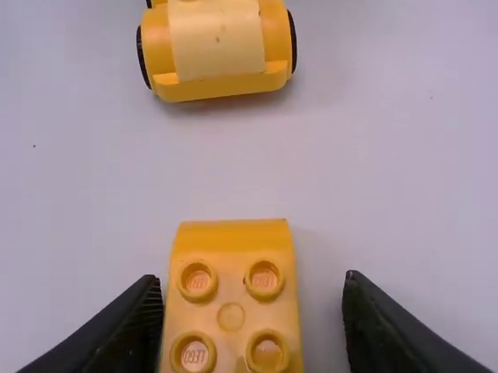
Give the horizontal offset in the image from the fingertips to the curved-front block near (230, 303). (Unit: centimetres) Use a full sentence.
The lateral move that lines the hand up with the curved-front block near (230, 303) is 0.5cm left.

